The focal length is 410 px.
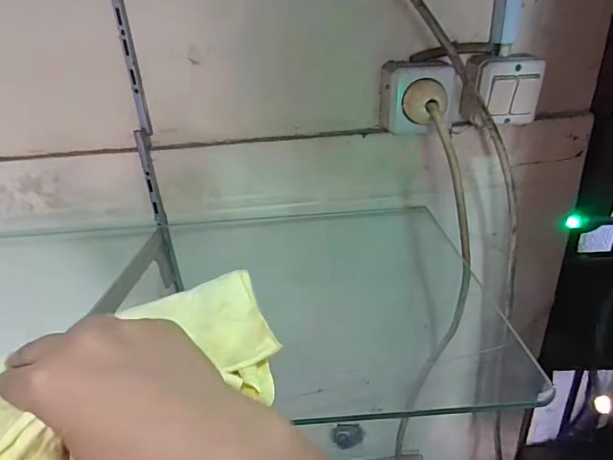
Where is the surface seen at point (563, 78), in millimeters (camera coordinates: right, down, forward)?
(249, -147, 396)

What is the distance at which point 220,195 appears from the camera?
43.6cm

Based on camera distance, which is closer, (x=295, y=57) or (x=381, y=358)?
(x=295, y=57)

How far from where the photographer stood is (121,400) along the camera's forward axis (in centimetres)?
16.3

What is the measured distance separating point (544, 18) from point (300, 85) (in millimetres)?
234

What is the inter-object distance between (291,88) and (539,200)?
0.292 metres

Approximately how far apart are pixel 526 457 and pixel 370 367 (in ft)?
1.266

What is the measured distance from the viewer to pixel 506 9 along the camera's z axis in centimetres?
36.0

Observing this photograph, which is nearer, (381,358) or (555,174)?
(555,174)

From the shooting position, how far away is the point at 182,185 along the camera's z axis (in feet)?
1.403

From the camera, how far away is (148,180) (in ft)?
1.363

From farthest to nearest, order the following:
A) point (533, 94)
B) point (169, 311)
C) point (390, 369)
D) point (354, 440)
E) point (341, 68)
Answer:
point (354, 440), point (390, 369), point (341, 68), point (533, 94), point (169, 311)

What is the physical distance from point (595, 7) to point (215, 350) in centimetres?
44.1

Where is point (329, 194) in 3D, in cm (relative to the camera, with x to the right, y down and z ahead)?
(2.4, -3.7, 42.9)

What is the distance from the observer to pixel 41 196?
428 millimetres

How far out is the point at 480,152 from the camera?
0.411 meters

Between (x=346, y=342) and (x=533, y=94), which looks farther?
(x=346, y=342)

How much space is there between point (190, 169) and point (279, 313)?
233mm

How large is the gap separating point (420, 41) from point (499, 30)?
70mm

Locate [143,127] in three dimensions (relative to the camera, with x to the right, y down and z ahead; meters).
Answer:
(-0.159, -0.100, 0.404)

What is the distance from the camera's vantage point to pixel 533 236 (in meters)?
0.452

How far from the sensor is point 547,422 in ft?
2.398

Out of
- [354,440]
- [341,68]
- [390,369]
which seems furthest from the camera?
[354,440]
